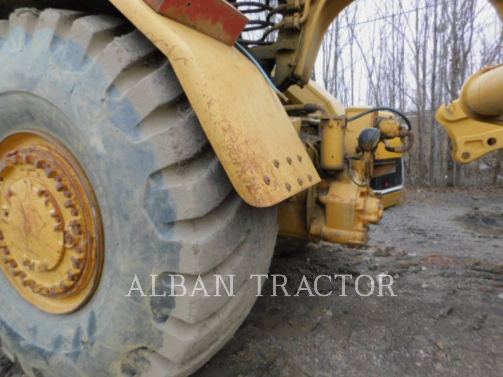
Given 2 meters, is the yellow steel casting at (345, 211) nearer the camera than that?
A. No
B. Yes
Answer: A
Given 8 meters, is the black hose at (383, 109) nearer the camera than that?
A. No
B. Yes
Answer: B
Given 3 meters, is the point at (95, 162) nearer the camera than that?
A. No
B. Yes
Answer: B
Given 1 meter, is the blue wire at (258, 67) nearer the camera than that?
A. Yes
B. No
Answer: B
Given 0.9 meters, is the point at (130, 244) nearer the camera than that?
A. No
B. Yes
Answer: A
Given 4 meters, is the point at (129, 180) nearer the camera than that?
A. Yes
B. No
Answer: A
